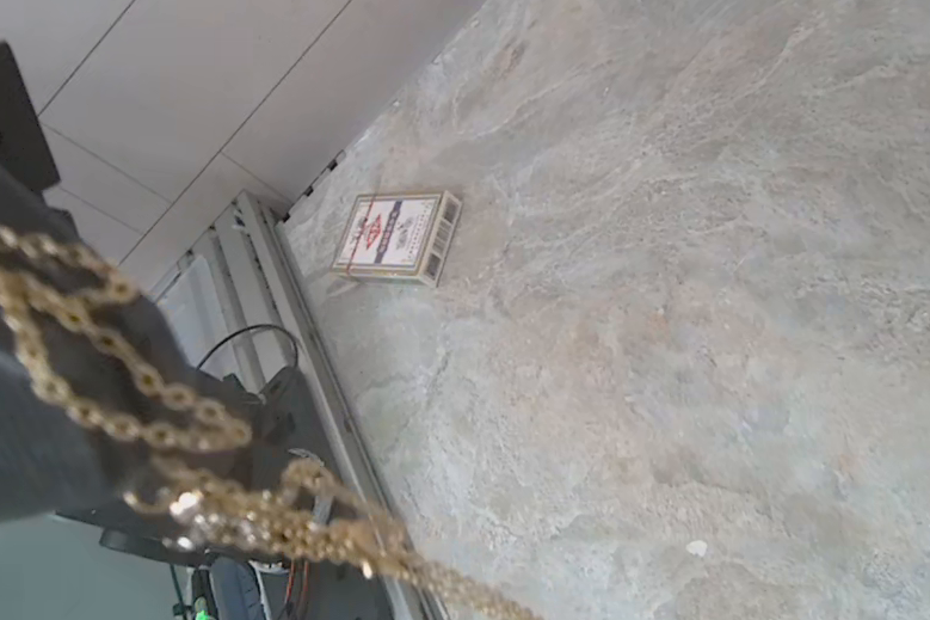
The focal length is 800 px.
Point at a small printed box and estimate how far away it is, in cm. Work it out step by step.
Pixel: (400, 235)
Edge pixels: (393, 282), (400, 192)
Size in pixels = √((400 − 393)² + (282 − 192)²) = 90 px
Real size ≈ 6.3 cm
Depth = focal length × real size / size in pixels = 800 × 6.3 / 90 = 56.0 cm
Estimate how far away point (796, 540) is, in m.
0.34
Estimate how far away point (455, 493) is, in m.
0.46
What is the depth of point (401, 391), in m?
0.52
